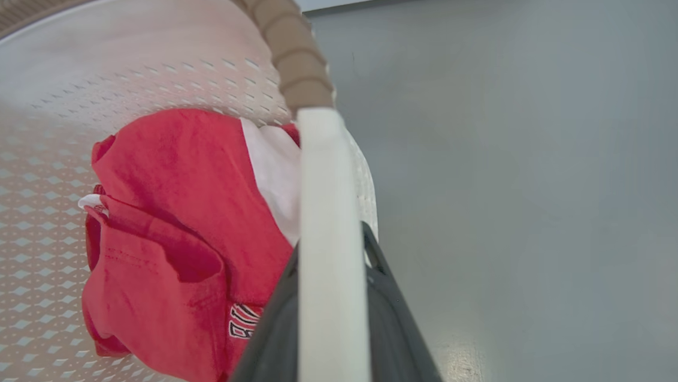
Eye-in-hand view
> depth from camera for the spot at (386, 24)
21.4 cm
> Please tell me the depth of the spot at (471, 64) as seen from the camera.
19.6 cm
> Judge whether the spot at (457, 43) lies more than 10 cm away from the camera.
yes
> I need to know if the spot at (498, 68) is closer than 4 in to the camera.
no
